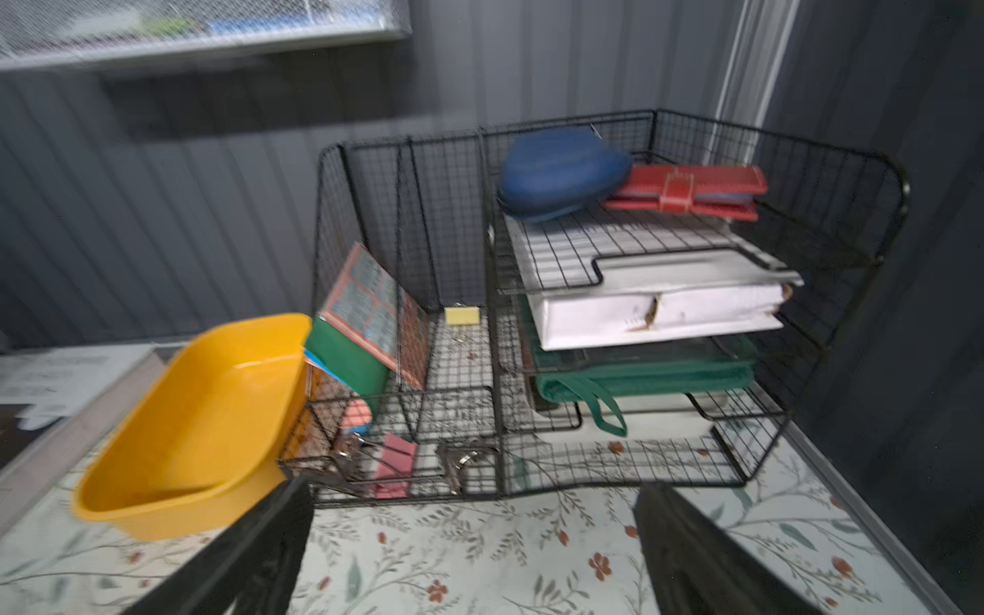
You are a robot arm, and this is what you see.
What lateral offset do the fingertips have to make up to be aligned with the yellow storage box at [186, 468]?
0.313 m left
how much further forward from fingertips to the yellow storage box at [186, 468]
0.190 m
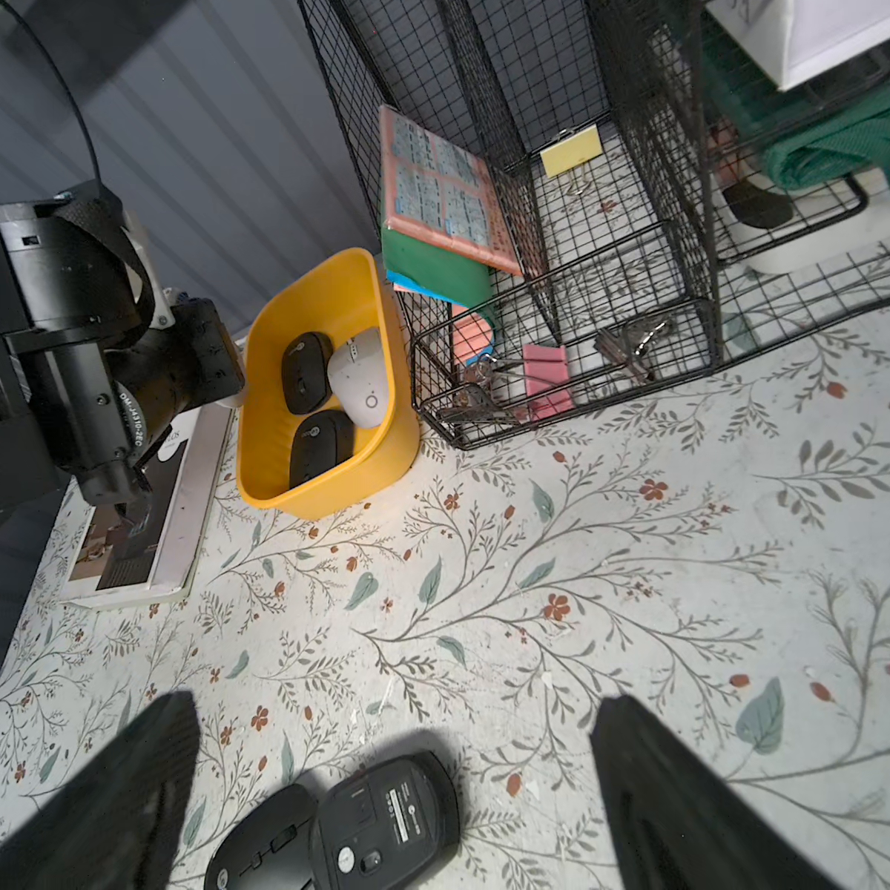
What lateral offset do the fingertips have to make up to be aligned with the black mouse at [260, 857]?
0.088 m left
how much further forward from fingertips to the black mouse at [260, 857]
0.106 m
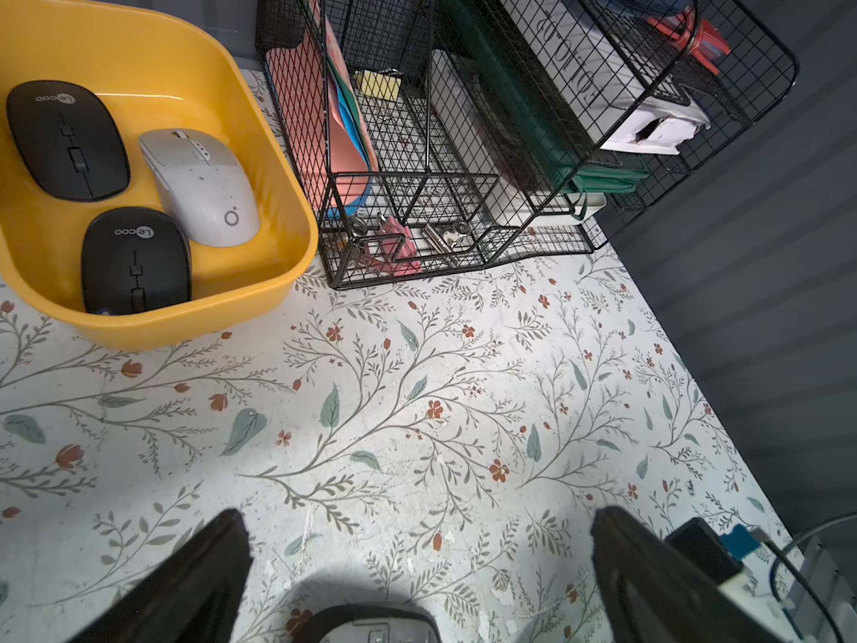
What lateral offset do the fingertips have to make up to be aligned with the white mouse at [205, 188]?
0.155 m left
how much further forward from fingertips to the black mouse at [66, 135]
0.210 m
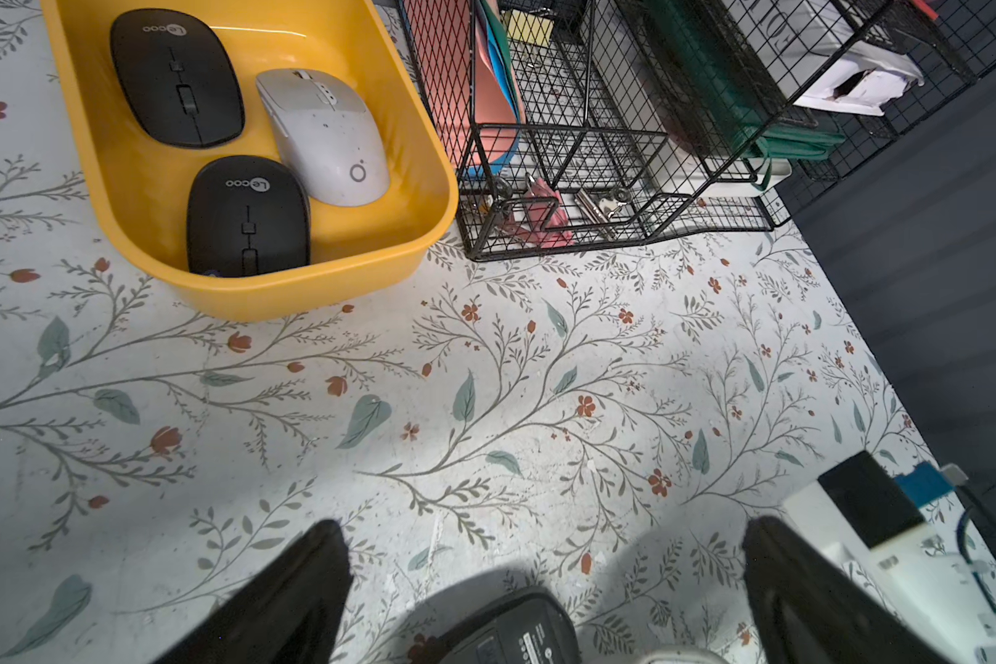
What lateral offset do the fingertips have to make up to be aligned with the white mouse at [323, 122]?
0.137 m left
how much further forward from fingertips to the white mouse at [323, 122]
0.218 m
